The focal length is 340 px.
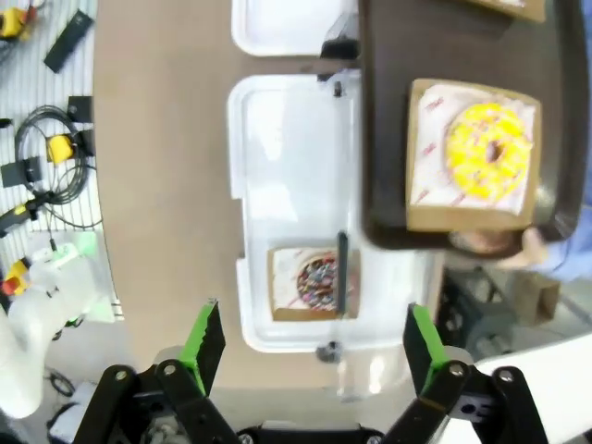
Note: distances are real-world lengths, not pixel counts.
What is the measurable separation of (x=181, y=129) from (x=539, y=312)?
1.92 metres

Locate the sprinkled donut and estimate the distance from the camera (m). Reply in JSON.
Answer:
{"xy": [316, 280], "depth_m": 0.518}

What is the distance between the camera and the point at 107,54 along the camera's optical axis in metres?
0.44

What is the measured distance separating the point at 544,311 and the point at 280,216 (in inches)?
69.45

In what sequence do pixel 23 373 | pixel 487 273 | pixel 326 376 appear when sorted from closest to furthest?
pixel 23 373 → pixel 326 376 → pixel 487 273

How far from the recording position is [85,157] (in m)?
0.61

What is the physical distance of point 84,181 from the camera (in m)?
0.63

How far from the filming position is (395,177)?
12.77 inches

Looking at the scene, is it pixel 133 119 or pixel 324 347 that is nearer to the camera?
pixel 133 119

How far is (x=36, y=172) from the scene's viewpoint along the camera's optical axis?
2.024 ft

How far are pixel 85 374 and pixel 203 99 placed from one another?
208.1cm

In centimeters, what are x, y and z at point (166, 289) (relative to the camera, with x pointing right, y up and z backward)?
(-23.1, -10.9, -55.9)

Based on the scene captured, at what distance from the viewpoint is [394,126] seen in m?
0.31

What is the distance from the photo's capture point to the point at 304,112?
0.47m

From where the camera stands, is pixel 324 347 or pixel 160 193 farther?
pixel 324 347

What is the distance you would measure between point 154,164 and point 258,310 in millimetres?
296

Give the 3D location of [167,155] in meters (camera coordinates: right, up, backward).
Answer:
(-0.202, 0.115, -0.494)

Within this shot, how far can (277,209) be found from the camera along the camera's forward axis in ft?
1.69
